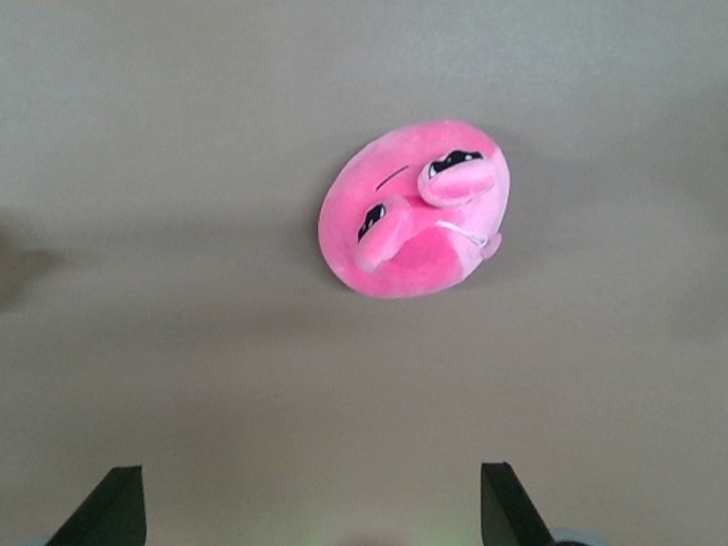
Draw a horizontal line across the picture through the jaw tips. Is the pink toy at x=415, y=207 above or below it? above
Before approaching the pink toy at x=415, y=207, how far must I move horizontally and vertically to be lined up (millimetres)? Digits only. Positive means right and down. 64, -71
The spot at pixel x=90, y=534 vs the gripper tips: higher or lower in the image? lower
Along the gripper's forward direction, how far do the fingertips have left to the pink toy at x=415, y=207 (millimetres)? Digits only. 303
